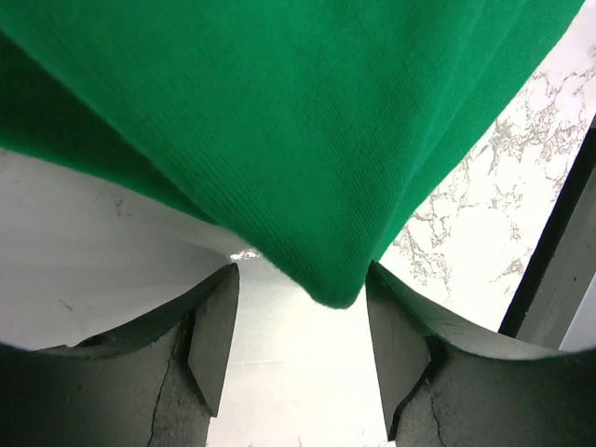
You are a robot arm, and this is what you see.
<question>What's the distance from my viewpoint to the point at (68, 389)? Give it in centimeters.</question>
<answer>4.8 centimeters</answer>
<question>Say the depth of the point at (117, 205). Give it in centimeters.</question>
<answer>12.0 centimeters</answer>
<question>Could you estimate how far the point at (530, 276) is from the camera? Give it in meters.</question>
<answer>0.326 meters</answer>
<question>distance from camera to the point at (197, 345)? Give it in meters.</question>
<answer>0.093 meters</answer>
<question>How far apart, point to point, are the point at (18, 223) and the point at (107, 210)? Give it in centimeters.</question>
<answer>2.4 centimeters</answer>
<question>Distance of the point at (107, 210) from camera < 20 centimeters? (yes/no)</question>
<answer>yes</answer>
